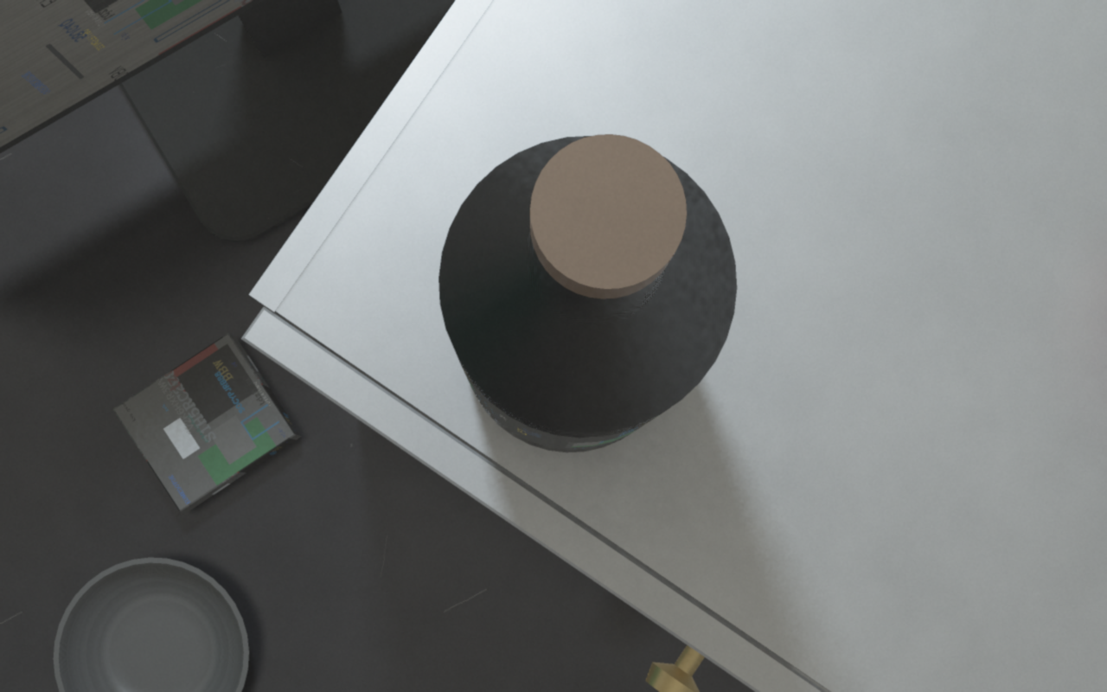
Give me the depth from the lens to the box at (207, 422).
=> 106.7 cm
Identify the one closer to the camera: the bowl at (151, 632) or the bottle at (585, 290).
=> The bottle
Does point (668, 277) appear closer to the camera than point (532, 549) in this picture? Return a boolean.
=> True
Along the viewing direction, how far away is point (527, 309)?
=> 42.1 cm
